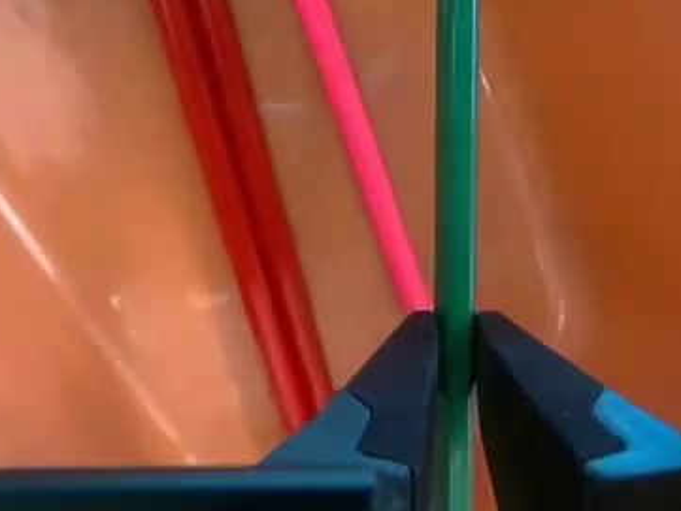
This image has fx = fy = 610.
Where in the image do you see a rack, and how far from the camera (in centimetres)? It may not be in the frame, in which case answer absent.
absent
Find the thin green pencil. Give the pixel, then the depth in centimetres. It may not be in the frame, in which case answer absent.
<453, 119>, 9.2 cm
